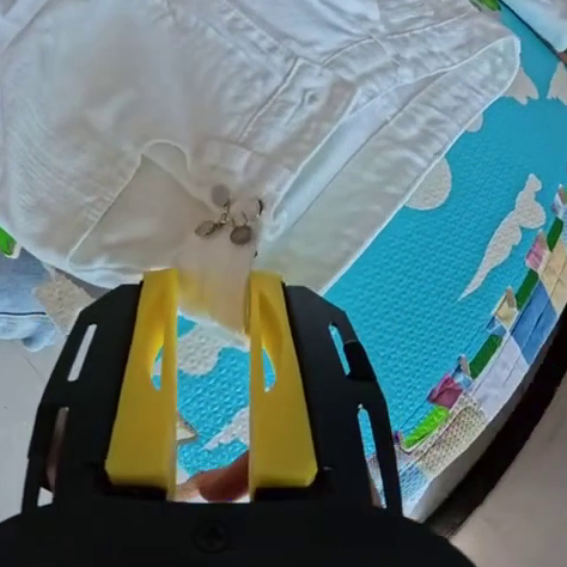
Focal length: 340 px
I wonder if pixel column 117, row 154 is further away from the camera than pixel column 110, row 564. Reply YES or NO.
YES
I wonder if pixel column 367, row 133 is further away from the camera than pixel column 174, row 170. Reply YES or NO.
YES
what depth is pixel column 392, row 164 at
approximately 267 millimetres
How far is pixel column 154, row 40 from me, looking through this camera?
approximately 226 millimetres
